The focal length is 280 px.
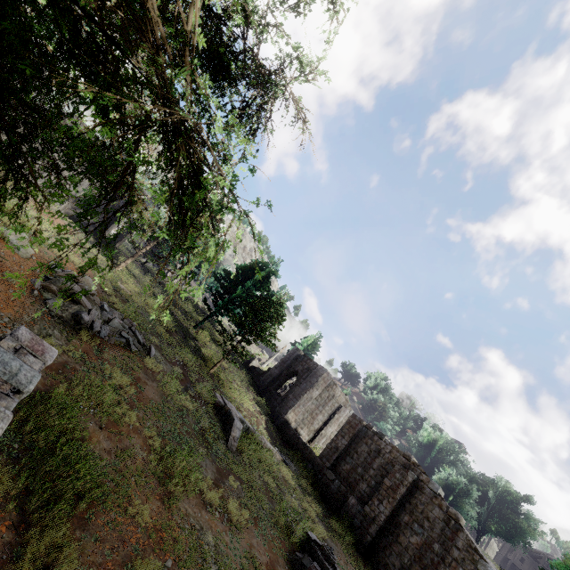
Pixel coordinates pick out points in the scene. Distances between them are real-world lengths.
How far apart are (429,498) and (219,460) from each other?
12.7m

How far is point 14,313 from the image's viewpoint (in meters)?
8.60

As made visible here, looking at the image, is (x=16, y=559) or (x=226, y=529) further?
(x=226, y=529)

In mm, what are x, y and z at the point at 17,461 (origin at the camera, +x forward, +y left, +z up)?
(5758, 5407, -3572)

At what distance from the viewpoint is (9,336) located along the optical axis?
4.73m

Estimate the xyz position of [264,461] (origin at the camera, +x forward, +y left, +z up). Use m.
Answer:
(15.71, 1.10, -9.75)

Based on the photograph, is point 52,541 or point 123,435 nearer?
point 52,541

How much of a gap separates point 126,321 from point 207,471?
794cm

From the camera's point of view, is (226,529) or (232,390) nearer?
(226,529)

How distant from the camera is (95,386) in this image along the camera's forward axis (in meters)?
9.20

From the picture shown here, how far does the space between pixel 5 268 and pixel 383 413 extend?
78374 millimetres

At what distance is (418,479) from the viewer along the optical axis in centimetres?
1736

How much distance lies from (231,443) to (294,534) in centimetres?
474

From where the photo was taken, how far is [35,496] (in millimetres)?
5336

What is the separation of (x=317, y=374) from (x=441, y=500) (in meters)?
13.2

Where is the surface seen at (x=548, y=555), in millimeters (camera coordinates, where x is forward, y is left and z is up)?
(52156, -48163, -49467)

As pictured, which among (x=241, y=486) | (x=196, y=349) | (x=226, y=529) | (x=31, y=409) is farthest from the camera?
(x=196, y=349)

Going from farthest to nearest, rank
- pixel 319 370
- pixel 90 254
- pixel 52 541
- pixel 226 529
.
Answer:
pixel 319 370, pixel 90 254, pixel 226 529, pixel 52 541

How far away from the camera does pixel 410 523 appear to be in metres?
16.0

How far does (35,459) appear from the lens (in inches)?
236

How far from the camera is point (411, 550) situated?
15.1m

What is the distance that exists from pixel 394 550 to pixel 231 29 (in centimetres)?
2232

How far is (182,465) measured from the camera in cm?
909
